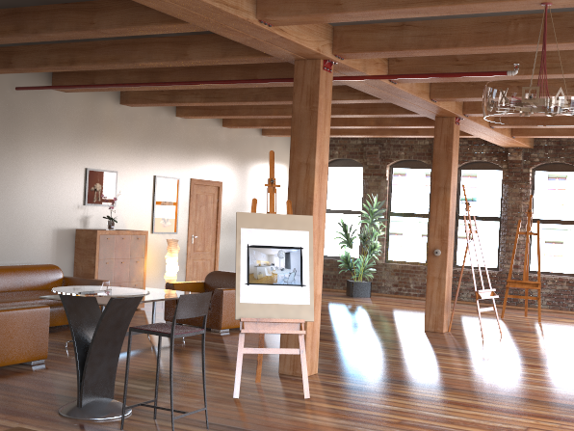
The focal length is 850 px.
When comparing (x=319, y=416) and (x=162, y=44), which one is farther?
(x=162, y=44)

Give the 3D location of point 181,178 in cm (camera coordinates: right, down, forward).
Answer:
(-180, -63, 1463)

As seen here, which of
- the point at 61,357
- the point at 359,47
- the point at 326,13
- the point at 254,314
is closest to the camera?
the point at 326,13

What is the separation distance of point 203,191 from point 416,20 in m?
8.07

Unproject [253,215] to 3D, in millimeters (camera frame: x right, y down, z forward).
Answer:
(-294, 0, 7564)

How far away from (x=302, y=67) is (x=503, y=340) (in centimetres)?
536

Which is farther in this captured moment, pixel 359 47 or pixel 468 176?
pixel 468 176

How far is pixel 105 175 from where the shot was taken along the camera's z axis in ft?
42.1

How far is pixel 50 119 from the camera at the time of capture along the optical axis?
38.7 feet

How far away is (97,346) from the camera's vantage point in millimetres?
6310

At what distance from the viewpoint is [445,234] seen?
12147 millimetres

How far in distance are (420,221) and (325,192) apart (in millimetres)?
9413

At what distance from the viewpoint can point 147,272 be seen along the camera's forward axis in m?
13.9

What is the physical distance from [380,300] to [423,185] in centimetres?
263

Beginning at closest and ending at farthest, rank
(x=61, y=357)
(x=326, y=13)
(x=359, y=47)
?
(x=326, y=13)
(x=359, y=47)
(x=61, y=357)

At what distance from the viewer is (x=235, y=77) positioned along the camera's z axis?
10402mm

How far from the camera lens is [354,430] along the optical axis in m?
6.27

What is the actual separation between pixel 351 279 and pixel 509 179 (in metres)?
3.92

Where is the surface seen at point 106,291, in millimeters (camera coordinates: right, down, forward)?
(-1348, 568, 6382)

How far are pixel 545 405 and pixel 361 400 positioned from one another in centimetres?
165

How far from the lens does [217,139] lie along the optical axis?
15.6m

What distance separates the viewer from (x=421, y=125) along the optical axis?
45.6 feet

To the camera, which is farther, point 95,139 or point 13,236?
point 95,139
